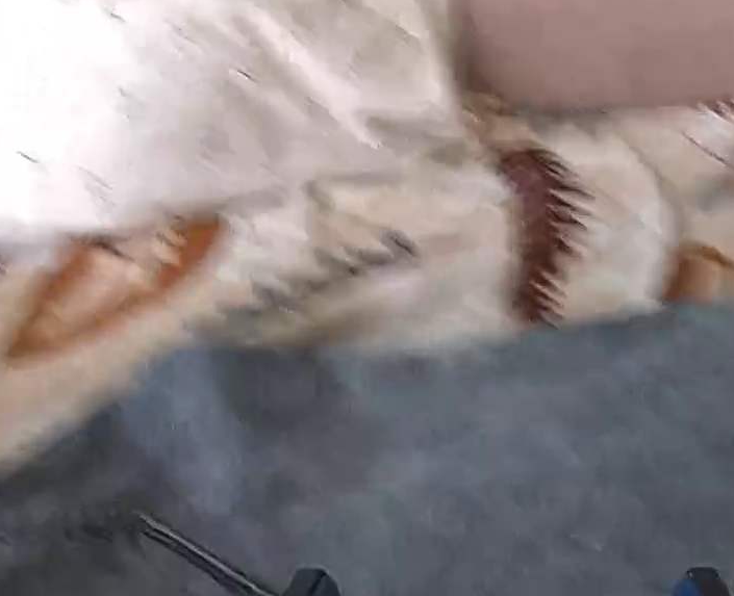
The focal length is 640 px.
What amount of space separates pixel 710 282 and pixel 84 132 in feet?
1.270

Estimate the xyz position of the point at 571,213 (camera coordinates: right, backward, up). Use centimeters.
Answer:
(12.5, -38.5, 5.5)

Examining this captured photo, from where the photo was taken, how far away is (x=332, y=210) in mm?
404

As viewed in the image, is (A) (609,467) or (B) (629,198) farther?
(B) (629,198)

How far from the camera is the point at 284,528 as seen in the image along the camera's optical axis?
8.91 inches

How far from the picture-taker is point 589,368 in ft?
0.892

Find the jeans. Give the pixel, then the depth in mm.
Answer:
[513, 530], 224 mm

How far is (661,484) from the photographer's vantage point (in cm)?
23.1

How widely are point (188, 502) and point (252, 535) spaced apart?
0.029 meters

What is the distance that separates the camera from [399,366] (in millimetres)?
280

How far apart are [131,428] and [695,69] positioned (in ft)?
1.766

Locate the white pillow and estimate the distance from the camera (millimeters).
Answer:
[180,42], 357 millimeters

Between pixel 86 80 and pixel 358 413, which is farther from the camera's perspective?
pixel 86 80

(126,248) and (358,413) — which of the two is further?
(126,248)

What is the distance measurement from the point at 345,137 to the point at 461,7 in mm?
157

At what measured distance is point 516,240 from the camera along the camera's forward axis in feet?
1.183

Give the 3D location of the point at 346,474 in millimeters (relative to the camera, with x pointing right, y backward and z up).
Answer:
(-9, -244, -69)

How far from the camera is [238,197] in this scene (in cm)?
40.3

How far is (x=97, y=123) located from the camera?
36.3 centimetres
